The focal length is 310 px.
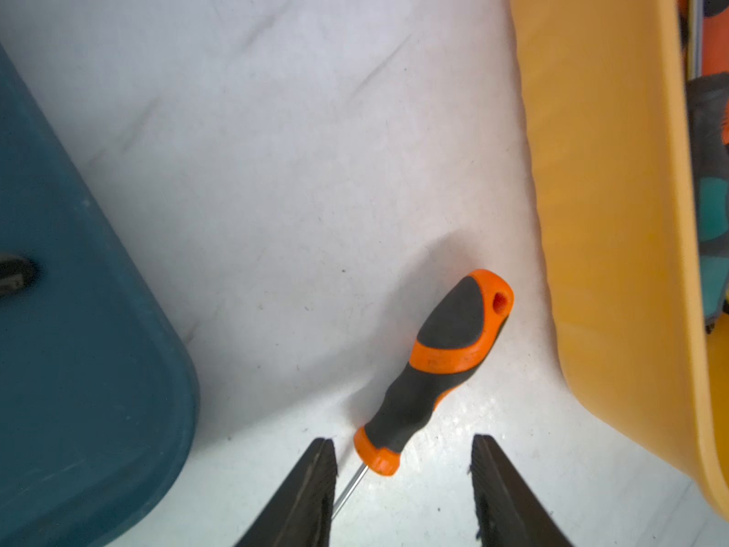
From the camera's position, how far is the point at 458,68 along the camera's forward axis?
0.12 meters

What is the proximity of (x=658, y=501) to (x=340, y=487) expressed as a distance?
0.19m

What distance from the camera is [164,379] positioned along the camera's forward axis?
0.10 m

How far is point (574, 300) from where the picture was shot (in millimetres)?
116

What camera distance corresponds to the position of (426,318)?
4.56 inches

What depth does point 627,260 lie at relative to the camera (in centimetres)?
8.8

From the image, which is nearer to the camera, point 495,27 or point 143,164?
point 143,164

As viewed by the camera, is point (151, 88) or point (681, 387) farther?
point (151, 88)

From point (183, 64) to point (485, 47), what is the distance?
111 mm

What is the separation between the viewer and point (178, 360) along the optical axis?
0.10 meters

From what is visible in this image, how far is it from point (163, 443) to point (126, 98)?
0.326 feet

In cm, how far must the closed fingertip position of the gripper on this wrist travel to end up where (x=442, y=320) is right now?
4.2

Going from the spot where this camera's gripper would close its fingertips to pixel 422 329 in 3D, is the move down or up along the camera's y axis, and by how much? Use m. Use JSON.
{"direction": "up", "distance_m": 0.031}

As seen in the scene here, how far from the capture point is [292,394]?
114 mm

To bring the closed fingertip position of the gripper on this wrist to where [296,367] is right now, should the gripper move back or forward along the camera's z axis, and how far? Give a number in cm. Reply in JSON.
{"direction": "forward", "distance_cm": 2.0}

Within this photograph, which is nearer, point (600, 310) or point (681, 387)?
point (681, 387)

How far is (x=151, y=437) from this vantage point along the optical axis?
0.342ft

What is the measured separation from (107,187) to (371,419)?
0.11 meters

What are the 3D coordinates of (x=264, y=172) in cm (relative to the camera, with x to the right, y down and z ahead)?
(-3.3, -3.2, 10.8)

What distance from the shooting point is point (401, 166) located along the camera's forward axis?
11.8cm

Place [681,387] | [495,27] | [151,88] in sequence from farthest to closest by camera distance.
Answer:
[495,27] → [151,88] → [681,387]

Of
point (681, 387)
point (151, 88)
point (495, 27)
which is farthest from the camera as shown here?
point (495, 27)

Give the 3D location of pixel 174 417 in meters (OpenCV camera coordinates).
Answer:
(-0.060, 0.043, 0.105)

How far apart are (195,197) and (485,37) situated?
0.12m

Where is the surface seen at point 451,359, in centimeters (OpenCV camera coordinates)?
(3.1, 2.8, 10.4)

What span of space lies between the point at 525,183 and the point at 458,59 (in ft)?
0.18

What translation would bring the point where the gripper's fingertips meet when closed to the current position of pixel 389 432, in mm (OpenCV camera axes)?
(-1, 1, 12)
